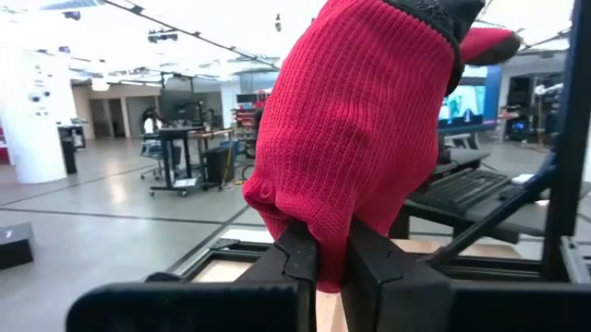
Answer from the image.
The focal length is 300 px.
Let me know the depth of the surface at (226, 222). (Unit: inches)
Somewhere near 129.3 inches.
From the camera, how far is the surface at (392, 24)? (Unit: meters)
It's 0.090 meters away.
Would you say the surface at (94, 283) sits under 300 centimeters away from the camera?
yes
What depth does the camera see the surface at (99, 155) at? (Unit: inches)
Close to 248.4 inches.
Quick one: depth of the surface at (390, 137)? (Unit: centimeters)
Roughly 9.3 centimeters.
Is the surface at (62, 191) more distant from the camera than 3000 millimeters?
yes
